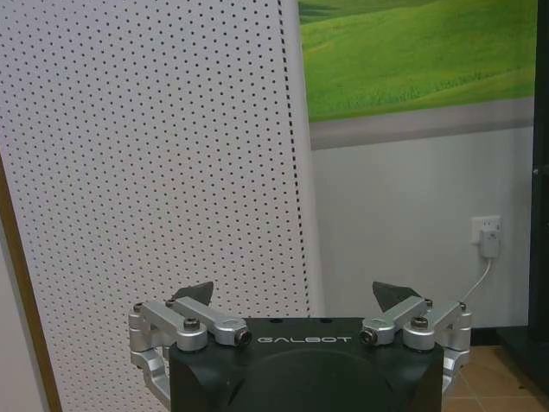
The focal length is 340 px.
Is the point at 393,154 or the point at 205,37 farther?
the point at 393,154

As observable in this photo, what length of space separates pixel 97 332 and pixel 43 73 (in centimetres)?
47.1

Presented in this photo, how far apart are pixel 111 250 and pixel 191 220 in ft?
0.53

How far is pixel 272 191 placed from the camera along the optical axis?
0.56 m

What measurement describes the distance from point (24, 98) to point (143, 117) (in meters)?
0.21

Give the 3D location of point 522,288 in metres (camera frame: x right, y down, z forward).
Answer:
(0.785, 0.260, 1.064)

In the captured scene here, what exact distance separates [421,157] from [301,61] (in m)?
0.63

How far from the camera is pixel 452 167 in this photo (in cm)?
102.5

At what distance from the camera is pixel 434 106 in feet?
3.28

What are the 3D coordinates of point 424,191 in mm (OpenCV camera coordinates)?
(460, -45, 1046)

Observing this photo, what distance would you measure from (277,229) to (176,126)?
236 millimetres

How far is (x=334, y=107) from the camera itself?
1032 millimetres

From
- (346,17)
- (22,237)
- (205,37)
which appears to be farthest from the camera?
(346,17)

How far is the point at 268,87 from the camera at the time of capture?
1.756 ft

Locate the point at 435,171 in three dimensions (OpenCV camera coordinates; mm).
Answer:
(488, -105, 1032)

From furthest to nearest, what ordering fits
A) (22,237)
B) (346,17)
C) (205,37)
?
(346,17) → (22,237) → (205,37)

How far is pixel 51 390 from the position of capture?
0.72 m

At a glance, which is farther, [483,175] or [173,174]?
[483,175]

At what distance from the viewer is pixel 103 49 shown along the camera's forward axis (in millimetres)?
549

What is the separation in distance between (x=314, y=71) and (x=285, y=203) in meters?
0.61

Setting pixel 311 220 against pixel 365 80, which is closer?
pixel 311 220

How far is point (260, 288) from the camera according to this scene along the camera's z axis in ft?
1.95

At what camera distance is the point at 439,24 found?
0.96m
